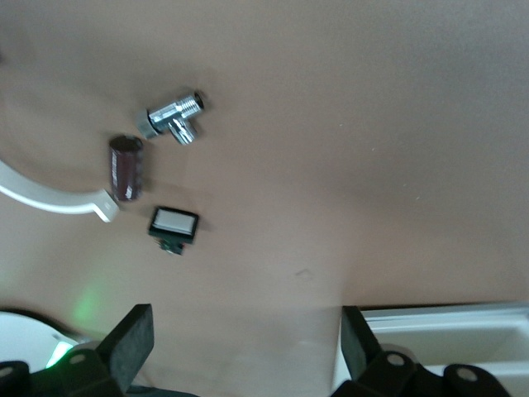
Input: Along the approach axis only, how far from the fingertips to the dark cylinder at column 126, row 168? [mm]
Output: 135mm.
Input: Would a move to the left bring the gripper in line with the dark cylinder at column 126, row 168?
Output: Yes.
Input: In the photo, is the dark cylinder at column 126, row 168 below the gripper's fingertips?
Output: No.
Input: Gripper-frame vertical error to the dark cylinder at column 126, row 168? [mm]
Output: Move the gripper 82mm up.
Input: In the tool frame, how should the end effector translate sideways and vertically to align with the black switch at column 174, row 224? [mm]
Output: Go 89mm left and 22mm up.
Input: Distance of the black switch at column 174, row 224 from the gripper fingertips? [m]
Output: Estimated at 0.203m.
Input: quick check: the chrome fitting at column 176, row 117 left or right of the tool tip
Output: For the chrome fitting at column 176, row 117, it's left.
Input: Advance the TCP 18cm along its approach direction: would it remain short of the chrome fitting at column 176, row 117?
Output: No.
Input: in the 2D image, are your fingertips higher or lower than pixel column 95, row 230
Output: In the 2D image, the fingertips appear lower than pixel column 95, row 230.
